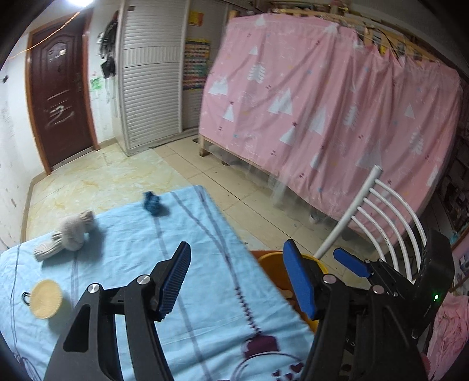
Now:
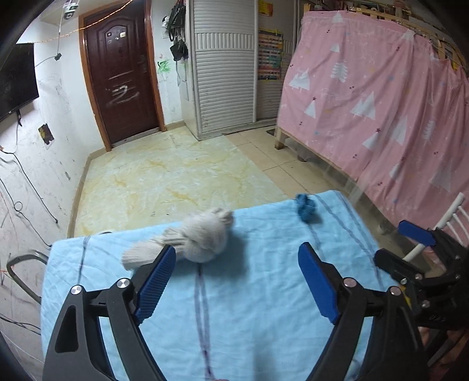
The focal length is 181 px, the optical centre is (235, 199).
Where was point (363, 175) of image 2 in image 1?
[283, 170]
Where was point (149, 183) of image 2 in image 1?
[84, 203]
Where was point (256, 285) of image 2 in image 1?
[106, 267]
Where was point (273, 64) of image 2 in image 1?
[199, 73]
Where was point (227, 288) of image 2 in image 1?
[89, 269]
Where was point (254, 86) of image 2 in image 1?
[179, 97]
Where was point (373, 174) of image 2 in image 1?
[293, 167]
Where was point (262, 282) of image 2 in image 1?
[111, 264]
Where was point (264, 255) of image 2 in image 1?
[115, 244]
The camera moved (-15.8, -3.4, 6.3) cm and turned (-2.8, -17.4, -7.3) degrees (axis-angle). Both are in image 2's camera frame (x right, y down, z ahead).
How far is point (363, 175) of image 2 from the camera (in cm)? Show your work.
Match in image 1: (283, 170)
Lens distortion: too large to triangulate
Depth by eye ≈ 102.9 cm
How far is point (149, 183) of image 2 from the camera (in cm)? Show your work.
Match in image 1: (84, 203)
Lens distortion: too large to triangulate
Depth by eye ≈ 146.9 cm
